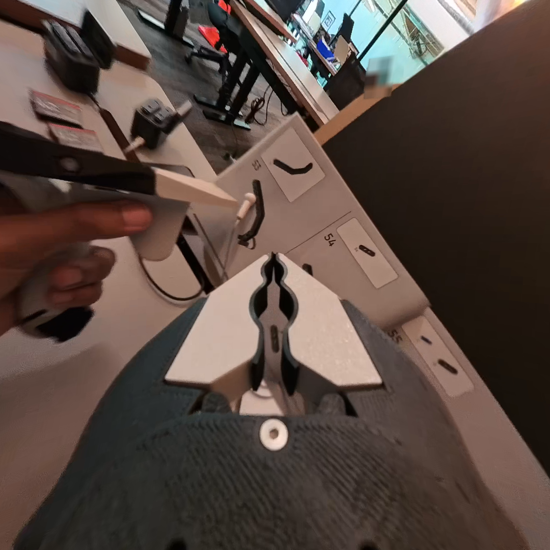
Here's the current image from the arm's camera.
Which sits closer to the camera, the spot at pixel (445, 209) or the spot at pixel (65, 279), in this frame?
The spot at pixel (65, 279).

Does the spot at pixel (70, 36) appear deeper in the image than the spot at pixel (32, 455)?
Yes.

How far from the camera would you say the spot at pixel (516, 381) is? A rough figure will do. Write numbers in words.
Fifteen centimetres.

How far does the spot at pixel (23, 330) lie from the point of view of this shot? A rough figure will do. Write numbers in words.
Fourteen centimetres.

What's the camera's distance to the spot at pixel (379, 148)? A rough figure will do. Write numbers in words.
Seventeen centimetres.

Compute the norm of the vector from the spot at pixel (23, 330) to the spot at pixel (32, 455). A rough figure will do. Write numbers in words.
Thirteen centimetres.

